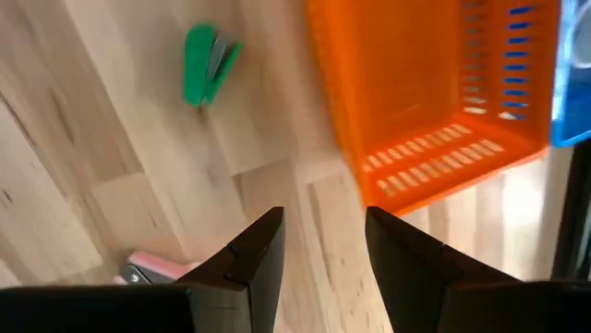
What are the coordinates, in cm, of the green stapler in a camera-centered frame with axes x right, y down, z forward? -> (-4.4, -4.9, 14.1)
